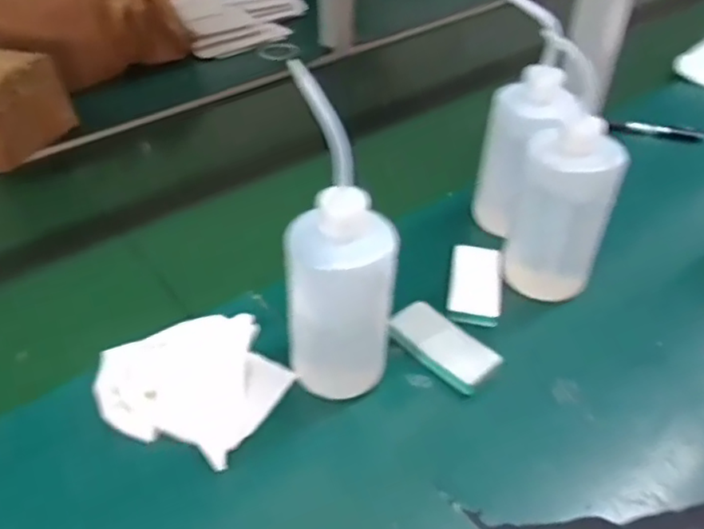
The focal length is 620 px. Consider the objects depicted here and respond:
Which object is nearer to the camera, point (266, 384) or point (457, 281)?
point (266, 384)

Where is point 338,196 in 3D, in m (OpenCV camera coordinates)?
(-0.009, -0.045, 0.411)

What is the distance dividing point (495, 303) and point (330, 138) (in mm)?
254

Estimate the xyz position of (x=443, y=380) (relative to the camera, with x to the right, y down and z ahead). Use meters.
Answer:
(0.072, 0.093, 0.512)

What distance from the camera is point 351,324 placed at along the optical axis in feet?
1.529

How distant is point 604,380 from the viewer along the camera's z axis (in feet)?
1.752

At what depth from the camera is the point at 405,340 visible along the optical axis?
53.4cm

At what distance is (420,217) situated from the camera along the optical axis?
0.730 metres

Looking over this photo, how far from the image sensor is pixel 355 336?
47.3 centimetres

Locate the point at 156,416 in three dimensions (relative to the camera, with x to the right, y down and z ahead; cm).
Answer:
(-15.1, 11.7, 47.0)

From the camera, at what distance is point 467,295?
568mm

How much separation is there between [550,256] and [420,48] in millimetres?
986

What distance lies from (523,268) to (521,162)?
4.13 inches

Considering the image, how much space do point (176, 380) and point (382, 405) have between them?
16.7cm

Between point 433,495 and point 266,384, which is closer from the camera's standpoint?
point 433,495

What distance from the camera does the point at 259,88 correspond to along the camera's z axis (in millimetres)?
1044

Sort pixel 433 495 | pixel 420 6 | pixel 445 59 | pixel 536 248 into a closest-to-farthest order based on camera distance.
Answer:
pixel 433 495, pixel 536 248, pixel 445 59, pixel 420 6

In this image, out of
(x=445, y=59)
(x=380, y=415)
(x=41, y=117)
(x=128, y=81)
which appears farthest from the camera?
(x=445, y=59)

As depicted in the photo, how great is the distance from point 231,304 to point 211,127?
582mm

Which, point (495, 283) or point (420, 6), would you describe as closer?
point (495, 283)

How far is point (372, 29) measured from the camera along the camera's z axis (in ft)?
5.689

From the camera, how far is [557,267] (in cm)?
55.8

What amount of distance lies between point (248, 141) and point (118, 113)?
0.746 feet
